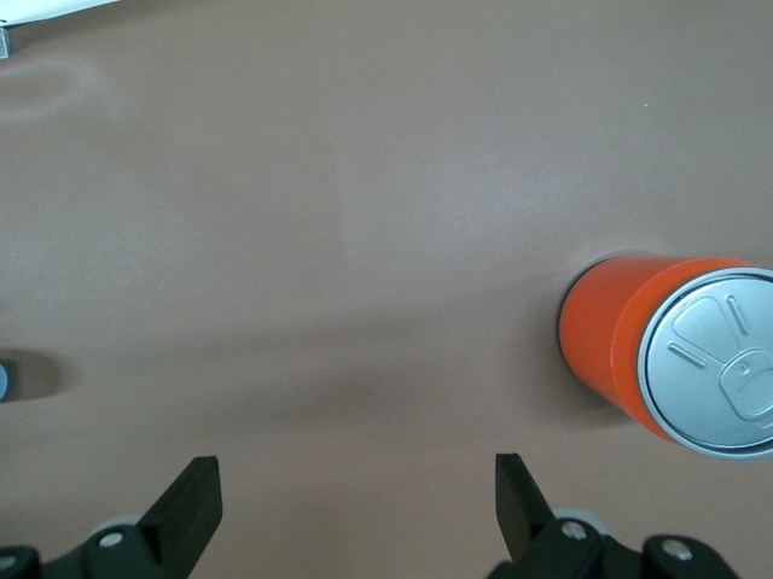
How far away from the viewer does the orange can near [667, 334] sit?

Around 39.6 centimeters.

Do we move right or left to line up with the brushed grey metal lid near [707, 340]?

Right.

Lateral offset, tool tip to the orange can near [667, 334]?

25.0 centimeters to the right.

how far till the fingertips are even with the brushed grey metal lid near [707, 340]

Around 22.8 centimeters.

